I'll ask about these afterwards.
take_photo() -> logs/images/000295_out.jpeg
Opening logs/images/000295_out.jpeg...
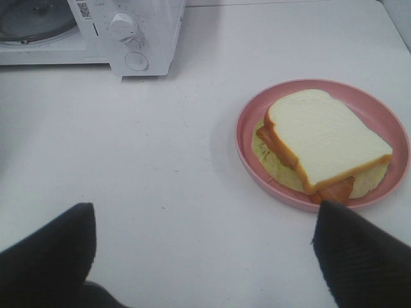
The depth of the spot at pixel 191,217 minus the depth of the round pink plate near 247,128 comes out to -6 cm.
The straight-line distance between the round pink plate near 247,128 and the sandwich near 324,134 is 10 cm.
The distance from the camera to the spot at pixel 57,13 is 58 cm.
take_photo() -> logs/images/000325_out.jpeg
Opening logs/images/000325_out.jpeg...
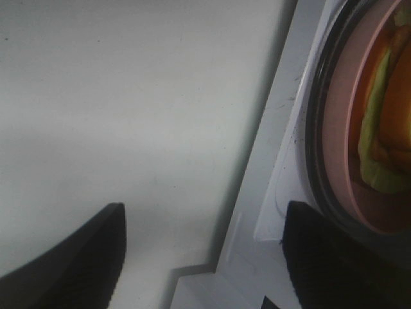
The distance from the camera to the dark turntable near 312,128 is 23 cm.
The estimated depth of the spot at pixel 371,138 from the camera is 24 cm.
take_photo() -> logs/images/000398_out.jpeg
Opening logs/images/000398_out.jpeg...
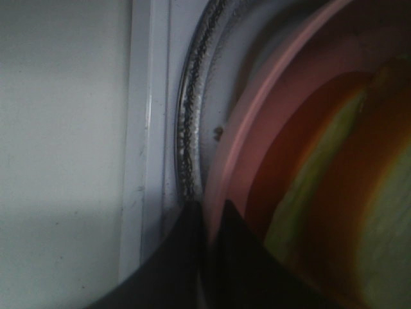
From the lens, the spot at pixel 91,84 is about 17 cm away.
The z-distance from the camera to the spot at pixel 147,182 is 13 cm.
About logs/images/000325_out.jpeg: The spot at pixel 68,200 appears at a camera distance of 21 cm.
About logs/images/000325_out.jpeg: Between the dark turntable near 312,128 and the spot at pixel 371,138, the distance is 4 cm.
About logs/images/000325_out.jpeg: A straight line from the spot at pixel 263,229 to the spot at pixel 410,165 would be 12 cm long.
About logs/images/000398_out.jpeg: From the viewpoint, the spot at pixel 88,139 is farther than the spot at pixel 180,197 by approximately 4 cm.
